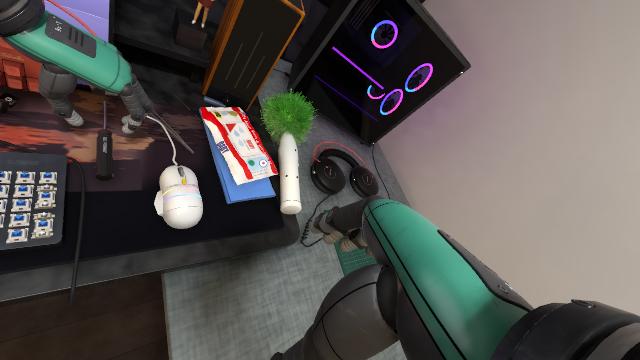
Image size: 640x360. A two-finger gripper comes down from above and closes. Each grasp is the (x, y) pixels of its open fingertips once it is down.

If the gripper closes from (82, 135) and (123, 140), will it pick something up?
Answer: Yes

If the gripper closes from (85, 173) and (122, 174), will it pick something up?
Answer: No

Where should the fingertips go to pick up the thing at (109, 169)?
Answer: [[85, 135], [120, 138]]

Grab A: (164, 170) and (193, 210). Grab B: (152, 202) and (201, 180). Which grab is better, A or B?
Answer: B

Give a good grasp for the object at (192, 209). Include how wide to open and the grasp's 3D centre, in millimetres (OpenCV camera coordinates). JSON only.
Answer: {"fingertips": [[152, 182], [201, 181]], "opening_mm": 76, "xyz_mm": [-250, 3, 427]}

